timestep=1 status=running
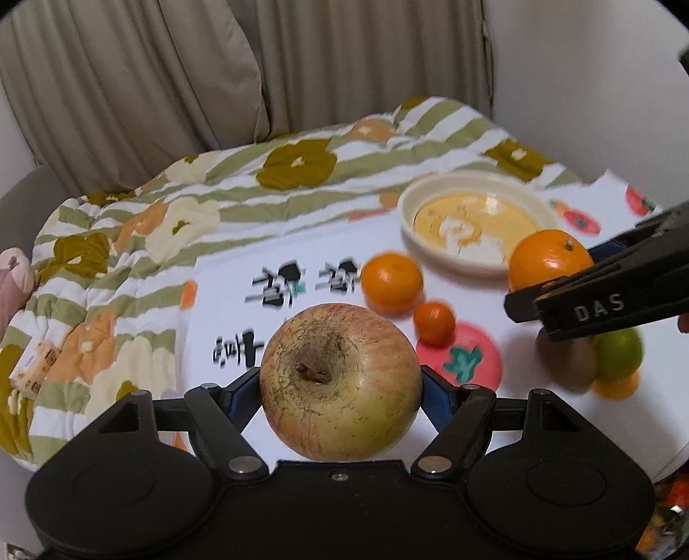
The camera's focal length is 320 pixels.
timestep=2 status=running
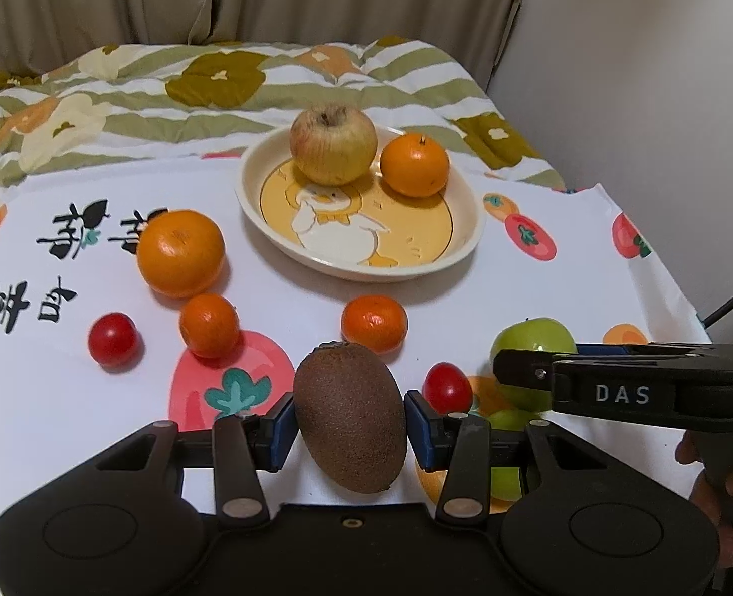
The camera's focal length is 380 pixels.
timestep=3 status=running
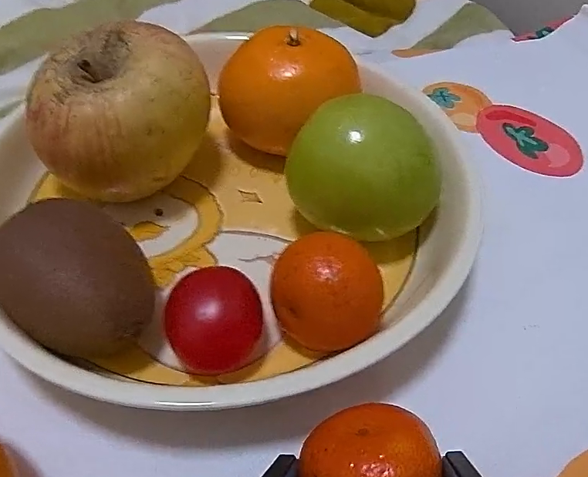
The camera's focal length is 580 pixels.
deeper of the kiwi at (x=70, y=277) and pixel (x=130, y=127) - pixel (x=130, y=127)
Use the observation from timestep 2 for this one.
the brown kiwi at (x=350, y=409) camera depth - 5.1in
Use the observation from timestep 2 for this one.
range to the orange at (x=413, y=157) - 11.6in
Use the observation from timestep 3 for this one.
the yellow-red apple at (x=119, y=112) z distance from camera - 7.5in
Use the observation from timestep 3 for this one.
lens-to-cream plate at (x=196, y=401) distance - 5.7in
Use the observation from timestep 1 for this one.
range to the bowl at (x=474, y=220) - 14.6in
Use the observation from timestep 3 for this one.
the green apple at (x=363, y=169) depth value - 7.5in
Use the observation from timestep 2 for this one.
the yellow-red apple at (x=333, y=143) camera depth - 10.5in
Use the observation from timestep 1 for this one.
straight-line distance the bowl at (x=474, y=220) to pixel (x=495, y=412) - 13.1in
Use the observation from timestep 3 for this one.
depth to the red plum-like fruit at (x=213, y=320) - 6.6in
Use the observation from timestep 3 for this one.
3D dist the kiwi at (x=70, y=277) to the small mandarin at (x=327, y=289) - 3.1in
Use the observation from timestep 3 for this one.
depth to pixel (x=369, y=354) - 6.0in
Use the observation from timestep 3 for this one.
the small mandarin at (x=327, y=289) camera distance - 6.7in
